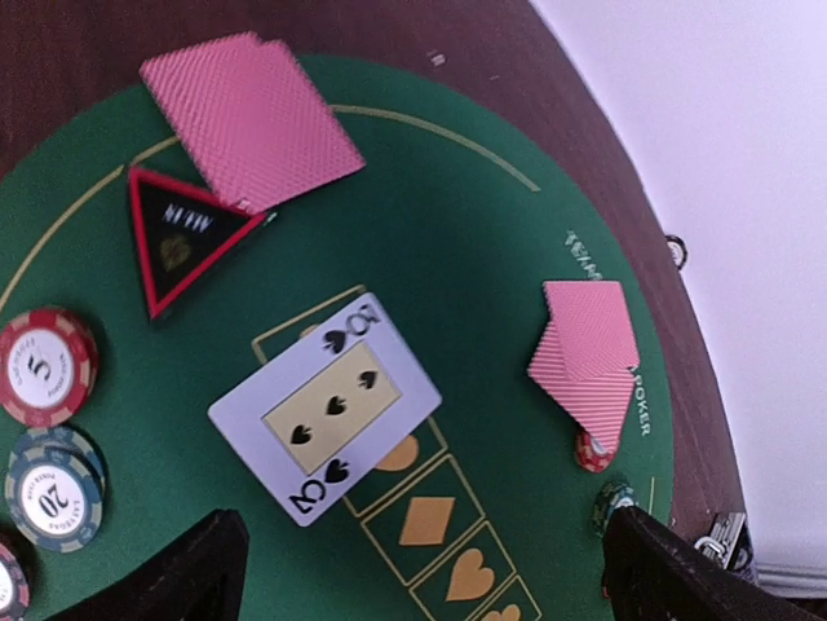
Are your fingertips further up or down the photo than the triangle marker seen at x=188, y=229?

down

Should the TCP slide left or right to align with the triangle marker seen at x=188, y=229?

left

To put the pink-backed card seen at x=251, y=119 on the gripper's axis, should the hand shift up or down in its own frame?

up

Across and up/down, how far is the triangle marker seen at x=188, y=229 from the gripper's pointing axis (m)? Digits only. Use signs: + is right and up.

(-0.090, 0.054)

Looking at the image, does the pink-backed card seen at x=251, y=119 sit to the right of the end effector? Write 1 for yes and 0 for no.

0

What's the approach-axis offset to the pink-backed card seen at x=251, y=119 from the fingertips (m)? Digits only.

0.131

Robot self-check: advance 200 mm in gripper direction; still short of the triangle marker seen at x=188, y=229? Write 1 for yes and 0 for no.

0

